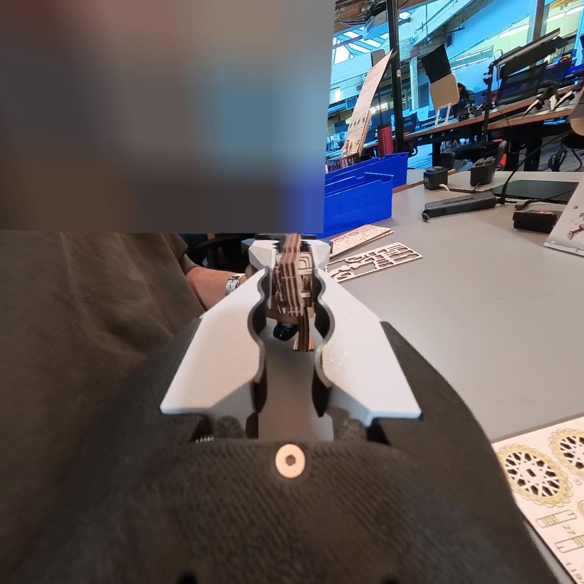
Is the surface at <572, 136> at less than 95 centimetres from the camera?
No.
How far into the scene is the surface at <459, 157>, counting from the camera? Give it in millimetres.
2654 millimetres.
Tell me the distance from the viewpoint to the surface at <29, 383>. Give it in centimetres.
12.9 centimetres.
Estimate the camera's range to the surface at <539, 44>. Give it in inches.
57.2 inches.
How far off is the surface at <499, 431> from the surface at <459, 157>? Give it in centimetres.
336.6 centimetres.
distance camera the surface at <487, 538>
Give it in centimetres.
4.1 centimetres.
